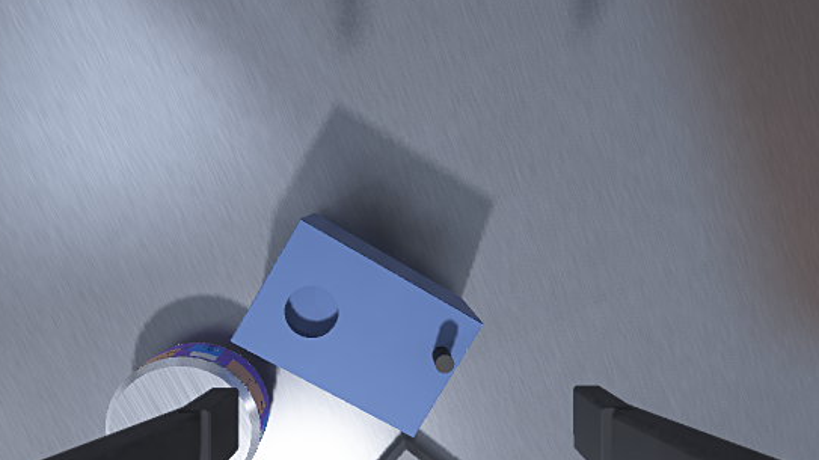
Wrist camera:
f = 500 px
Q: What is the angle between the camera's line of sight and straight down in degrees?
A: 6 deg.
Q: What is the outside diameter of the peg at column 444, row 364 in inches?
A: 0.4 inches.
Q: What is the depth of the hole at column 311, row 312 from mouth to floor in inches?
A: 0.3 inches.
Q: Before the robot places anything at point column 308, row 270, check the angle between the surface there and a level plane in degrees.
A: 0 deg.
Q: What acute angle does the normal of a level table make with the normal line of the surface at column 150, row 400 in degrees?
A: 0 deg.
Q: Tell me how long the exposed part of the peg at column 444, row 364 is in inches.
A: 0.6 inches.
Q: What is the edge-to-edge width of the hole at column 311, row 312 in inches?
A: 1.1 inches.
